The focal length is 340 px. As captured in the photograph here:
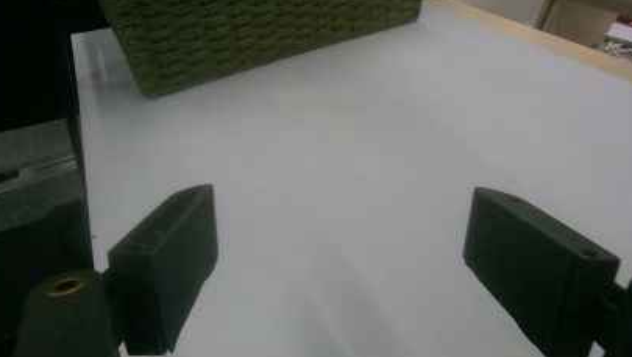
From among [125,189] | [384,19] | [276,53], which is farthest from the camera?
[384,19]

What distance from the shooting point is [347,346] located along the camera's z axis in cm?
17.2

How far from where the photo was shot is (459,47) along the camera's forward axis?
0.410 metres

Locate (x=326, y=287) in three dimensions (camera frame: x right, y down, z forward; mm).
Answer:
(6, 63, 196)

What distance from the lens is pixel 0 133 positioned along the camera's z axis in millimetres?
1417

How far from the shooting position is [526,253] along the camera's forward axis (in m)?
0.078

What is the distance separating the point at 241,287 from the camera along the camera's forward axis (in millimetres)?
197

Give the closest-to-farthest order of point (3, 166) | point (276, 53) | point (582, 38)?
point (276, 53)
point (3, 166)
point (582, 38)

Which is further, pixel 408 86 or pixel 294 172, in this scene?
pixel 408 86

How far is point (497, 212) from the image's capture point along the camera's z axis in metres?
0.087

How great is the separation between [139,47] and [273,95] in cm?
13.4

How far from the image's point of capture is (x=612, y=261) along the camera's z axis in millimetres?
66

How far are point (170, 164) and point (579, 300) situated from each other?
27.3cm

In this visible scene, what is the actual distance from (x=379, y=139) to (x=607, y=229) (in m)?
0.164

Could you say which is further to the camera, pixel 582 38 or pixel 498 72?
pixel 582 38

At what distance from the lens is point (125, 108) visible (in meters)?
0.340

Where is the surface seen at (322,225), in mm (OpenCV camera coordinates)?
(4, 32, 228)

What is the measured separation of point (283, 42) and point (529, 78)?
267 mm

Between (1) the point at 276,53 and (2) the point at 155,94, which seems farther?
(1) the point at 276,53

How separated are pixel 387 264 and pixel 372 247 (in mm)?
15

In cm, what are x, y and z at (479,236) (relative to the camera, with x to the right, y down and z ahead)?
(4.5, 1.6, 9.3)

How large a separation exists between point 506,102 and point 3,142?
5.949 ft

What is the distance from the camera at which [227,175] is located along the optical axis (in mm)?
266
